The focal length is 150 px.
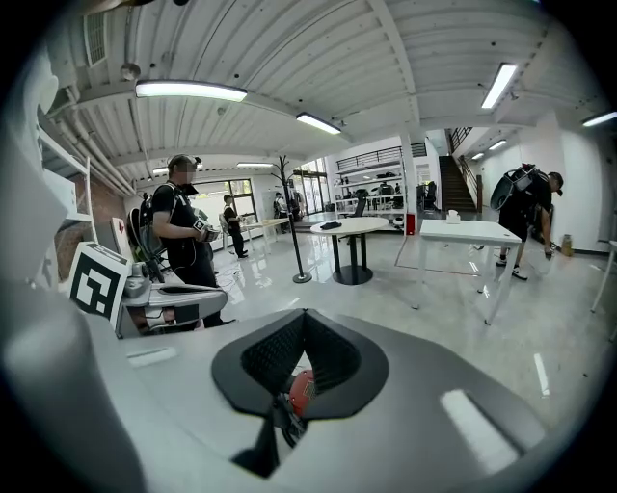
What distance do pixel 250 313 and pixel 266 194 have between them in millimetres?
5085

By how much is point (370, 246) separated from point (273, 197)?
4.471 meters

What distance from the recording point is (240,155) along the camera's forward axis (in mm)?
3255

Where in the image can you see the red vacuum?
(302, 391)

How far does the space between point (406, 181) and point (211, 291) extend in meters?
4.175

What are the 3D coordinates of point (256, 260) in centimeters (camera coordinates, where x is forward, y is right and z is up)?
(320.7, -117.7, -37.6)

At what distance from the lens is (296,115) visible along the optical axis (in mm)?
2023

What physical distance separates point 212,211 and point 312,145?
13.402ft

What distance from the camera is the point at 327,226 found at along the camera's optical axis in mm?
1570

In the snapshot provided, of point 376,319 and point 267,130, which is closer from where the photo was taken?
point 376,319

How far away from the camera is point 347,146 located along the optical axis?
379.5 cm

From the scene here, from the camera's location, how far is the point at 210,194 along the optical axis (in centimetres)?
454.1

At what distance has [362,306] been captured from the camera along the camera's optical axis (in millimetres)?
1332

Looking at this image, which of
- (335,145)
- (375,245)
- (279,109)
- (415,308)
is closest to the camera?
(415,308)

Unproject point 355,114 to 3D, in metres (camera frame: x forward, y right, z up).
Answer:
(2.066, 0.852, 2.374)

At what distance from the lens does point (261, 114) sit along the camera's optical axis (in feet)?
6.673

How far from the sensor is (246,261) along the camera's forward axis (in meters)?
3.258

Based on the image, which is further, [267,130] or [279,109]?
[267,130]
